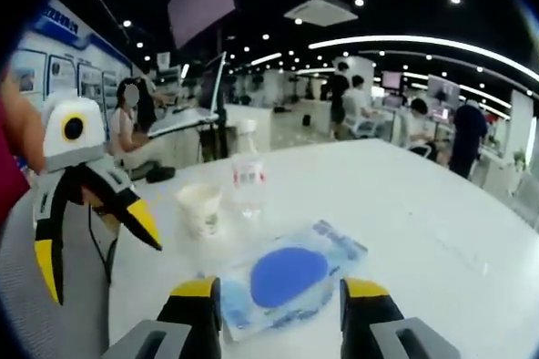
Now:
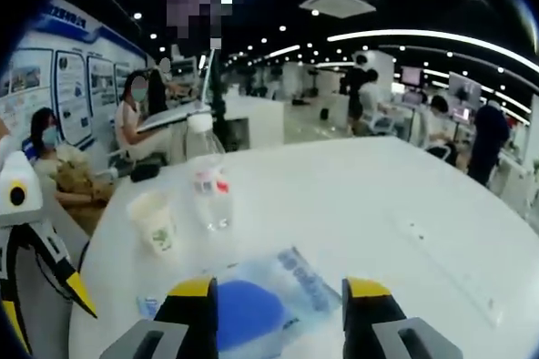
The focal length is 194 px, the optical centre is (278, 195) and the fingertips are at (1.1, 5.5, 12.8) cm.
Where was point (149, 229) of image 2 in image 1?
[204, 213]
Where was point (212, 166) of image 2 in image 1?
[253, 161]
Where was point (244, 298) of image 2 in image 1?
[292, 259]
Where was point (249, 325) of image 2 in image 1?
[300, 278]
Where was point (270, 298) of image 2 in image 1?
[315, 255]
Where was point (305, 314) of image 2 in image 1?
[343, 263]
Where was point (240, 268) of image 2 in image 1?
[285, 238]
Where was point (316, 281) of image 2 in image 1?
[346, 239]
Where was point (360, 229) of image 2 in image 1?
[365, 209]
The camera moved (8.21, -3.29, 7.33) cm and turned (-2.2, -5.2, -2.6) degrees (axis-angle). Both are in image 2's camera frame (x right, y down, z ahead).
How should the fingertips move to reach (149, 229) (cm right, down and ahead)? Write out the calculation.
Same point in image 1: (204, 213)
Lens distortion: too large to triangulate
Depth ≈ 20.7 cm
Right of the camera ≈ -16.6 cm
Down from the camera ≈ 4.3 cm
Offset = (right, down, depth) - fingertips = (-16.6, 4.3, 20.7) - (1.1, 5.5, 12.8) = (-17.7, -1.2, 7.9) cm
Would closing now pinch that exact spot? no
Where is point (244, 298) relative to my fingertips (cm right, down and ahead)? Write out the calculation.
Same point in image 1: (292, 259)
Lens distortion: too large to triangulate
Depth ≈ 18.9 cm
Right of the camera ≈ -3.7 cm
Down from the camera ≈ 11.3 cm
Offset = (right, down, depth) - fingertips = (-3.7, 11.3, 18.9) - (1.1, 5.5, 12.8) = (-4.8, 5.8, 6.1) cm
Would closing now pinch that exact spot? no
